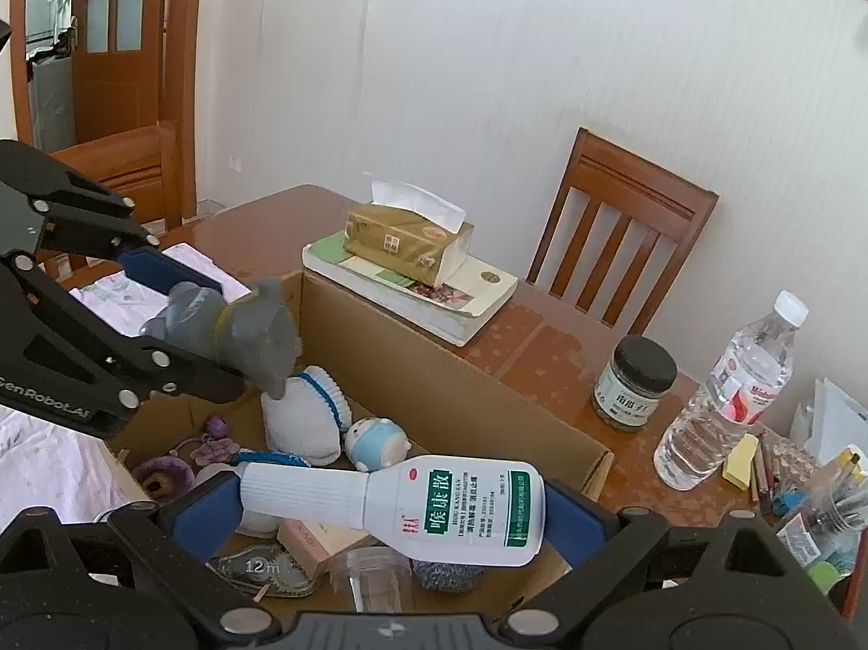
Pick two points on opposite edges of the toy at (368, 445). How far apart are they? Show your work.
True size ≈ 4.7 cm
Opposite edges: (346, 455), (403, 431)
Apparent size = √((403 − 346)² + (455 − 431)²) = 62 px
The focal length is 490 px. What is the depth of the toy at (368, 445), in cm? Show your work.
Distance from the camera = focal length × true size ÷ apparent size = 490 × 4.7 ÷ 62 = 37.1 cm
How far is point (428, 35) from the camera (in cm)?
115.4
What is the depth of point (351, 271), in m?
0.566
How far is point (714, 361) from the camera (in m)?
1.087
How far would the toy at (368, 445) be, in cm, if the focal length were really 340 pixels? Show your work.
Distance from the camera = focal length × true size ÷ apparent size = 340 × 4.7 ÷ 62 = 25.8 cm
